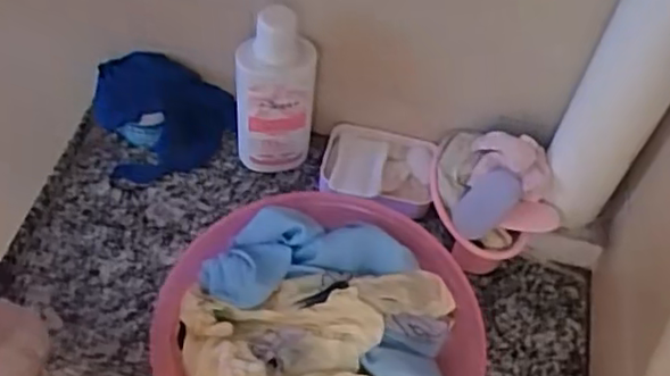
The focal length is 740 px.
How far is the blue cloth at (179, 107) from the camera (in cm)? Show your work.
Edges: (92, 117), (235, 117)
Real size ≈ 16.1 cm
Apparent size = 235 − 92 = 143 px
Distance from the camera = focal length × real size / apparent size = 740 × 16.1 / 143 = 83.3 cm
